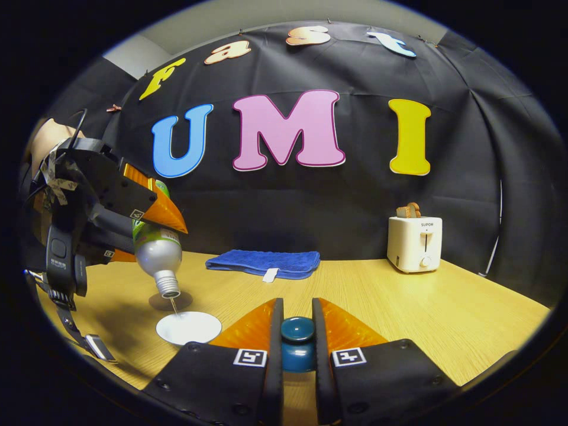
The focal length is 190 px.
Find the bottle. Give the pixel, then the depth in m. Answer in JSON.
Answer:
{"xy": [156, 251], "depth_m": 0.206}

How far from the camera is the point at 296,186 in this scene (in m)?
0.654

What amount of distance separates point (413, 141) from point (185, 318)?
2.685 feet

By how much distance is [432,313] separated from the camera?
0.206 m

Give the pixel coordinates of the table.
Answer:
(449, 307)

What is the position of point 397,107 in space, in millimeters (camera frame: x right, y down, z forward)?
(388, -425, 479)

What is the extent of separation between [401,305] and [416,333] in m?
0.105

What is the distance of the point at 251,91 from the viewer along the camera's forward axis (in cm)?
61.6

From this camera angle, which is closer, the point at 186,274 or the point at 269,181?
the point at 186,274

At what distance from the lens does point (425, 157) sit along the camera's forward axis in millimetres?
494

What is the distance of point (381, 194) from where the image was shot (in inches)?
23.12

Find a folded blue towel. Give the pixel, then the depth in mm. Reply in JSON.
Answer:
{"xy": [263, 262], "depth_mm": 621}

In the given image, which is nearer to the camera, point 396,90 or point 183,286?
point 183,286

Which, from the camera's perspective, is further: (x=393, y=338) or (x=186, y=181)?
(x=186, y=181)

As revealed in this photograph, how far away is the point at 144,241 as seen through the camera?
204 mm

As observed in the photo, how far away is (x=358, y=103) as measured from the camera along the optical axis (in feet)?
1.734

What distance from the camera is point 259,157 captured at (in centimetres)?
65.9

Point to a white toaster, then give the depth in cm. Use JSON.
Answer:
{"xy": [414, 243], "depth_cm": 39.8}

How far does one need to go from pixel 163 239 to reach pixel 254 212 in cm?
49.4

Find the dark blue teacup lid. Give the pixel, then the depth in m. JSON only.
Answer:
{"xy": [297, 343], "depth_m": 0.084}

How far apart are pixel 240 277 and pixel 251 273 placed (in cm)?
4.7

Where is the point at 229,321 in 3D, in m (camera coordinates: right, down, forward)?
(-0.100, 0.213, 0.272)
